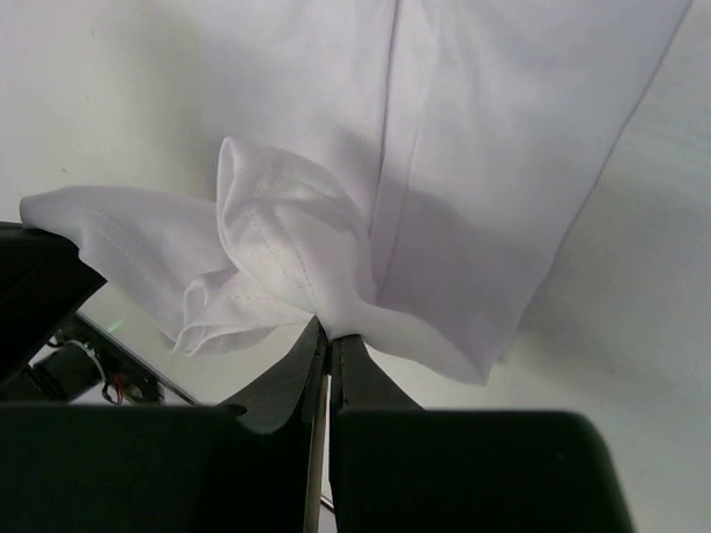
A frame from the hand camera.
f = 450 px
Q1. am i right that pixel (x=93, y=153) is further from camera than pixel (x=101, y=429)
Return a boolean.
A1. true

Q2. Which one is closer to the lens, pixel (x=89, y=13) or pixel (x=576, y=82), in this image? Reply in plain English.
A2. Looks like pixel (x=576, y=82).

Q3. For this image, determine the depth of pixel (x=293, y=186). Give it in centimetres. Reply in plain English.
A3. Somewhere near 16.7 cm.

